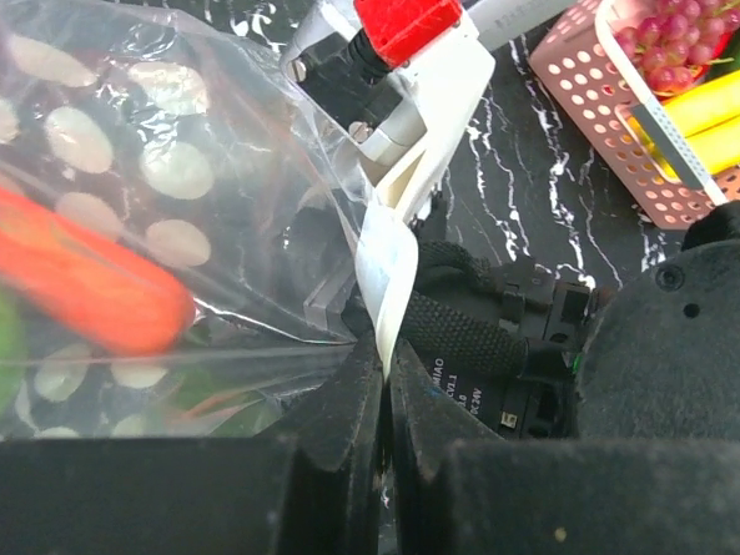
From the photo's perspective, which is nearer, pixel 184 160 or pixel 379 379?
pixel 379 379

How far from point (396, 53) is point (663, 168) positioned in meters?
0.342

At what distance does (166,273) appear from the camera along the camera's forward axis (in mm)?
281

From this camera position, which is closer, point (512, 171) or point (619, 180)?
point (512, 171)

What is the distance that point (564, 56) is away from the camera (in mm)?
369

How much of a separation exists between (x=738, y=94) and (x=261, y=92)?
35.7cm

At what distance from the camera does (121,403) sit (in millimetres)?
299

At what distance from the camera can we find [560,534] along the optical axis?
2.9 cm

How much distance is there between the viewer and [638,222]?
0.452m

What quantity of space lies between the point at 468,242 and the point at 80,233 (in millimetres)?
247

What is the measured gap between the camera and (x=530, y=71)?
40.8cm

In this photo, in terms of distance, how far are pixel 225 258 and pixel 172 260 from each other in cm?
2.7

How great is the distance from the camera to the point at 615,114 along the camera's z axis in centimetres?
38.1

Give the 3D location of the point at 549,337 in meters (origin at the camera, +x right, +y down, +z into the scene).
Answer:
(0.052, 0.017, 0.154)

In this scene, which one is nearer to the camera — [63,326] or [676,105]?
[63,326]

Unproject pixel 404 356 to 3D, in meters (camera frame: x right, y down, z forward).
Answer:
(0.008, 0.018, 0.124)

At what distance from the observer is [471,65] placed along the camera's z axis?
0.139m
